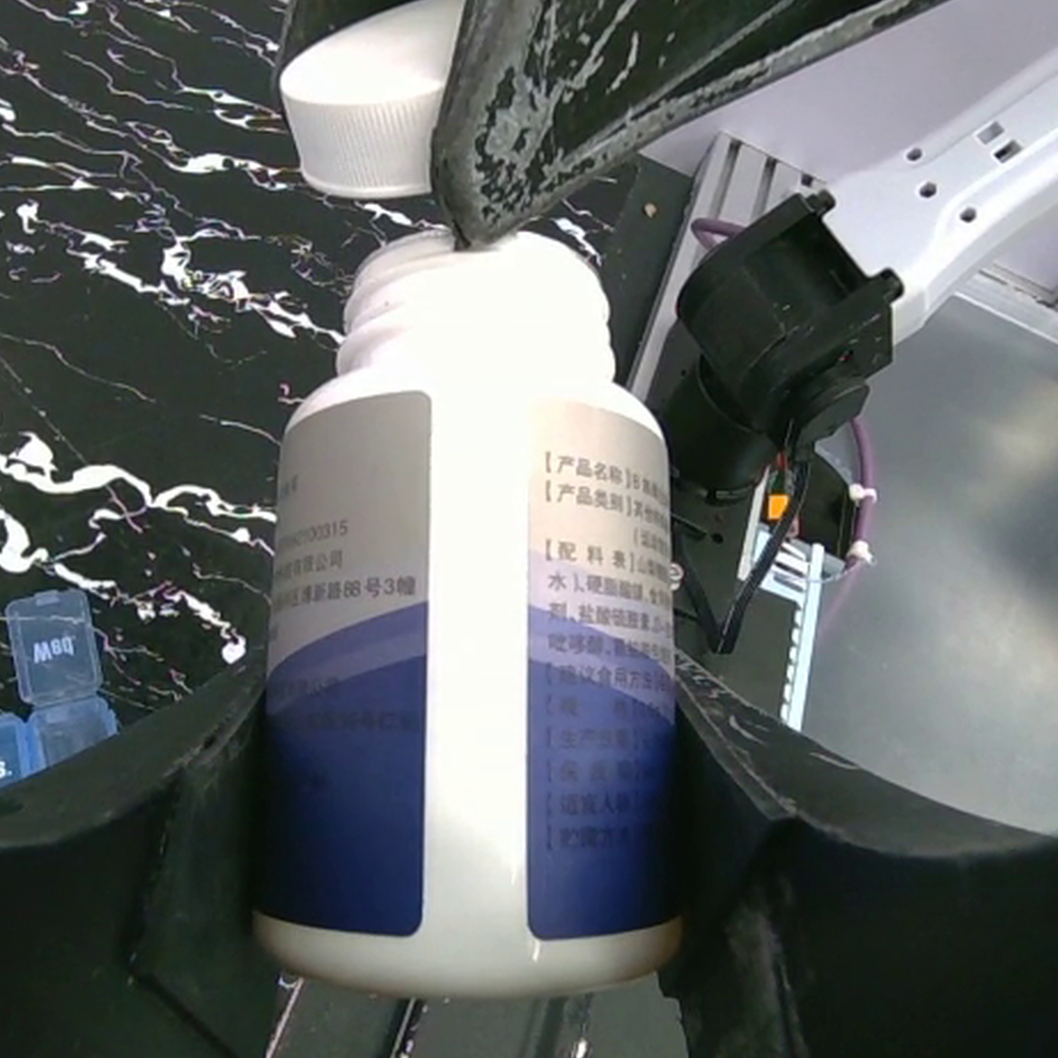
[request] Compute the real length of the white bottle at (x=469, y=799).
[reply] 3.1 in
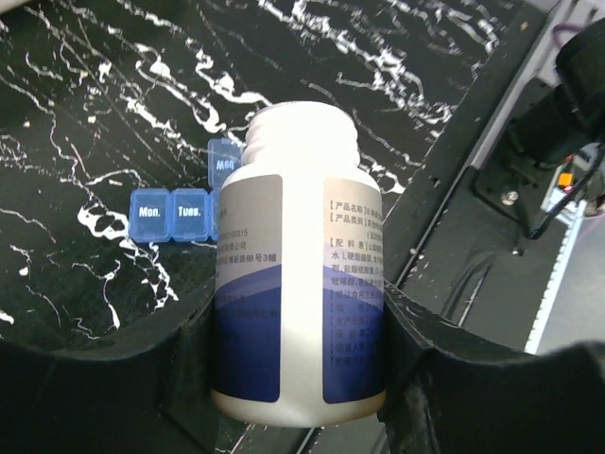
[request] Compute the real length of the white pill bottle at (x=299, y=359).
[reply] 3.2 in
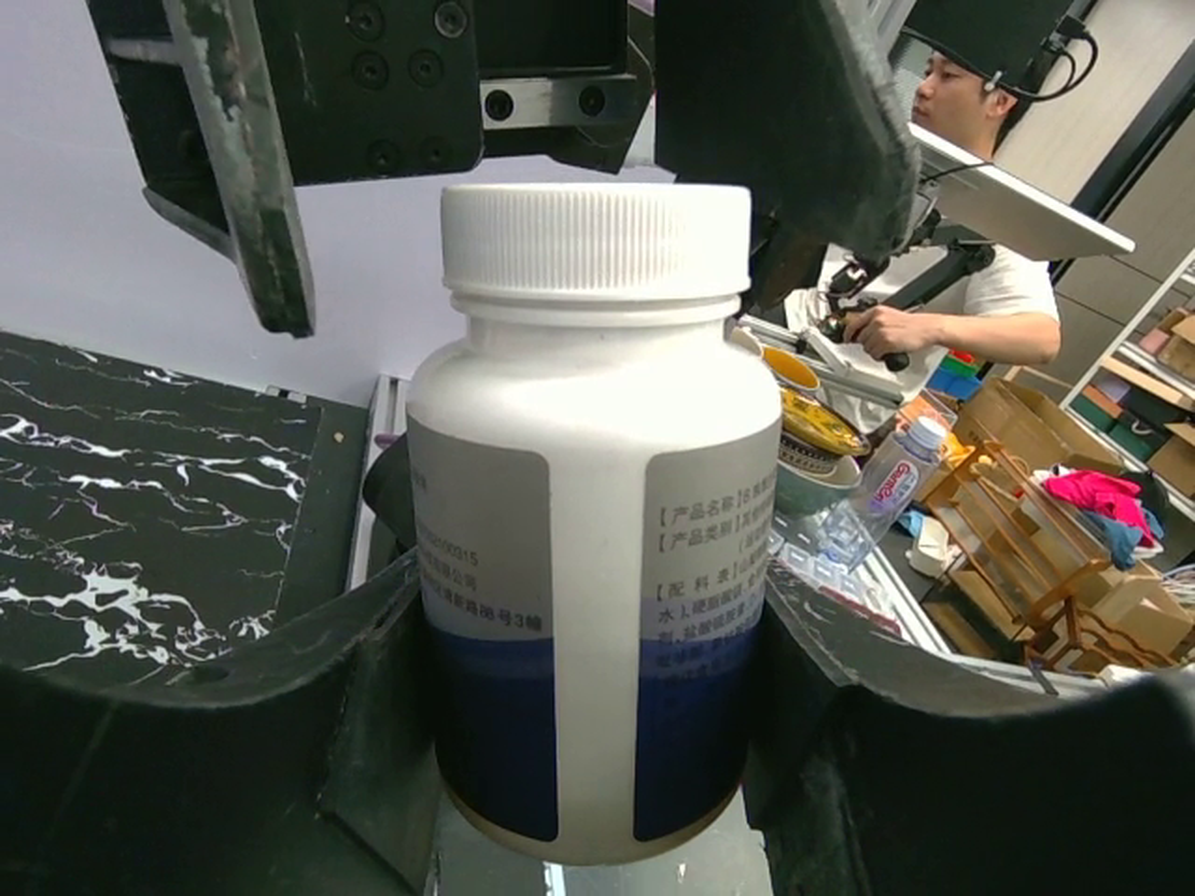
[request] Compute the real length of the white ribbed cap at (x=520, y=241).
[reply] 1.4 in
